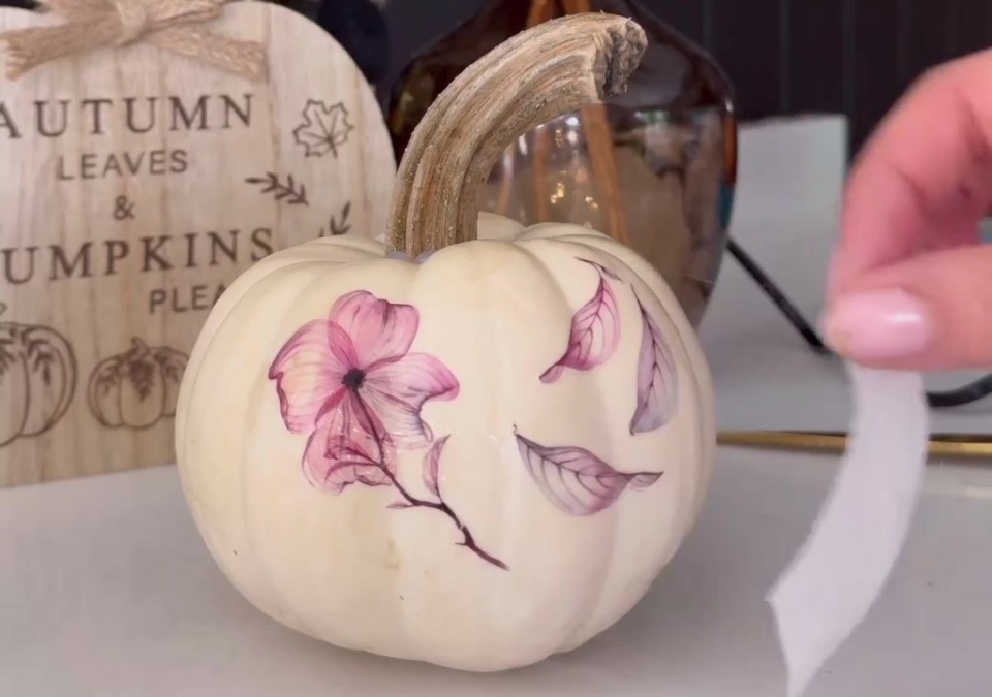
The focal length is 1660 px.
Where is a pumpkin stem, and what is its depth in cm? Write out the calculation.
Pixel: (503, 118)
Edge pixels: (390, 225), (613, 14)
Apparent span = √((613 - 390)² + (225 - 14)²) = 307 px
True span ≈ 5.6 cm
Distance from the camera = focal length · true span / apparent span = 1660 · 5.6 / 307 = 30.3 cm
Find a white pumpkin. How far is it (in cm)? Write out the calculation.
Pixel: (451, 439)
Edge pixels: (182, 475), (709, 403)
Apparent span = √((709 - 182)² + (475 - 403)²) = 532 px
True span ≈ 9.0 cm
Distance from the camera = focal length · true span / apparent span = 1660 · 9.0 / 532 = 28.1 cm
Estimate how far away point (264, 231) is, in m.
0.384
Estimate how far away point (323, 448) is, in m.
0.276
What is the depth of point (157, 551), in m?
0.340
